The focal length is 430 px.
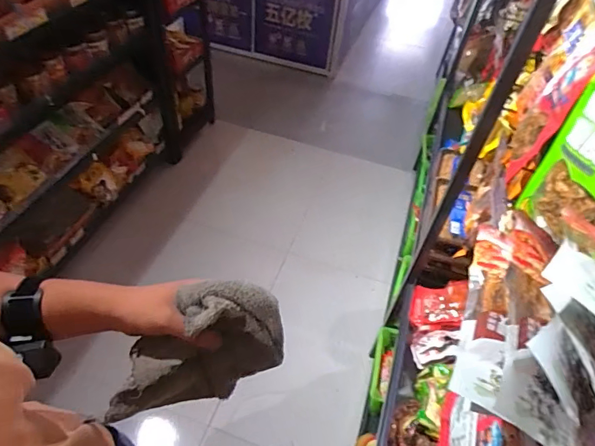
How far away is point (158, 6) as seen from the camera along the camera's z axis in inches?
78.81

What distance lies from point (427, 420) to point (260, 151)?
1963 mm

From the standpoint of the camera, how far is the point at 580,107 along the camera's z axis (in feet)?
1.946

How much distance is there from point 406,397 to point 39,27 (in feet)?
5.212

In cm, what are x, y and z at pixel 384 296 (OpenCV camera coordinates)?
(38.7, 33.0, 190.6)

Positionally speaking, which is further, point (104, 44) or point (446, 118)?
point (446, 118)

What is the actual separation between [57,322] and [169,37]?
2.060m

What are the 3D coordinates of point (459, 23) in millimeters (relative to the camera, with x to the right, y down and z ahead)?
(938, -1155, 2462)

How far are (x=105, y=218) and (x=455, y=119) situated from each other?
1648mm

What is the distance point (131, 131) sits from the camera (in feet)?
7.044

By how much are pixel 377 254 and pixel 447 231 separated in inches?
33.36

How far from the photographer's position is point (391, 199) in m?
2.297

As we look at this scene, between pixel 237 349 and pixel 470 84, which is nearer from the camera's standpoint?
pixel 237 349

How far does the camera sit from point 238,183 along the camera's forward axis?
2.395 m

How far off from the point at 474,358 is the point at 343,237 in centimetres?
165.3

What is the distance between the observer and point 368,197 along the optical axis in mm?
2340

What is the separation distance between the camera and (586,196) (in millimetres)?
575

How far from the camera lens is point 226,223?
2.202m

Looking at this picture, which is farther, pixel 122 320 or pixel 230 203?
pixel 230 203

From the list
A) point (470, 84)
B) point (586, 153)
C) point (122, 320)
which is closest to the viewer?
point (122, 320)

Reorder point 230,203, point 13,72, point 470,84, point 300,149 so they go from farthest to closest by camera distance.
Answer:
point 300,149 → point 230,203 → point 470,84 → point 13,72

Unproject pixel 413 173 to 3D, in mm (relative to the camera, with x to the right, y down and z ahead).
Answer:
(652, -279, 2399)

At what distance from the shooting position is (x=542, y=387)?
1.485ft
